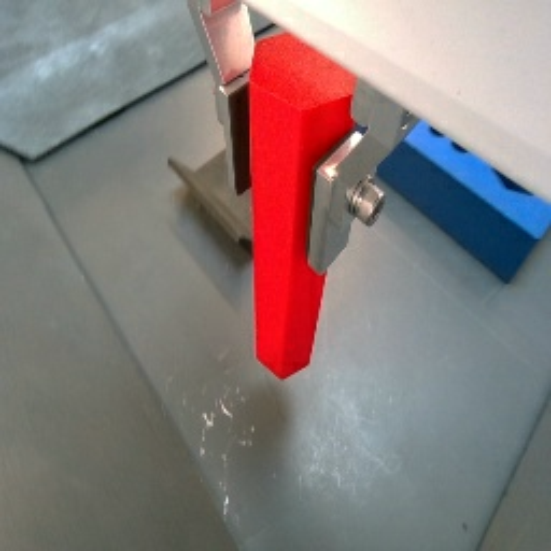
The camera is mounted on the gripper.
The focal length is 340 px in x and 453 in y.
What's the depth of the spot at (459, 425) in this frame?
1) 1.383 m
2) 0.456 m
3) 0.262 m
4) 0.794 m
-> 3) 0.262 m
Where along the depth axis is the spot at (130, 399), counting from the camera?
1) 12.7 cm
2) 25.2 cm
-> 2) 25.2 cm
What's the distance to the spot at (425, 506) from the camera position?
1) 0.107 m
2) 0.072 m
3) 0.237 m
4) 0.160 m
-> 3) 0.237 m
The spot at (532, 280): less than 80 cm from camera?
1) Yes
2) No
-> 1) Yes
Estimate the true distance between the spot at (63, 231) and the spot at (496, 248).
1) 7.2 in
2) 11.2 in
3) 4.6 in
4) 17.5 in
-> 4) 17.5 in
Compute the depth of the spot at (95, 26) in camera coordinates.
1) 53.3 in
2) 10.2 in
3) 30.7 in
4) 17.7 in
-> 4) 17.7 in
